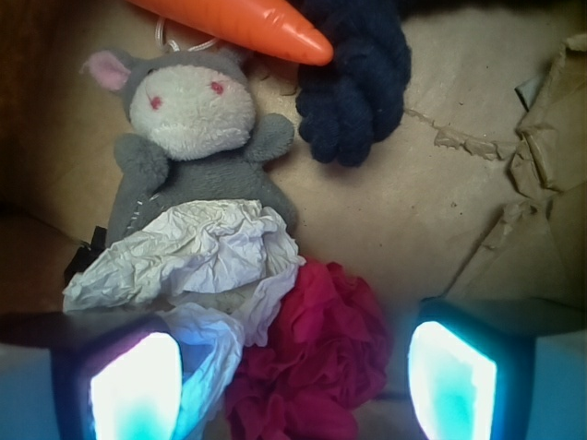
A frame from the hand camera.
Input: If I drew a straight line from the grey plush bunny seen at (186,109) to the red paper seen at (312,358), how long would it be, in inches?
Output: 2.8 in.
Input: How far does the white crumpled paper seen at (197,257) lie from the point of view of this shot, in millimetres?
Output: 71 mm.
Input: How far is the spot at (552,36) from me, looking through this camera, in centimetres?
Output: 9.1 cm.
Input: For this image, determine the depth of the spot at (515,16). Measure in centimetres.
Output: 9.3 cm.
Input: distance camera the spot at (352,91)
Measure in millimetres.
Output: 75 mm.
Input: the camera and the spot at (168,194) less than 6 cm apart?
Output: No.
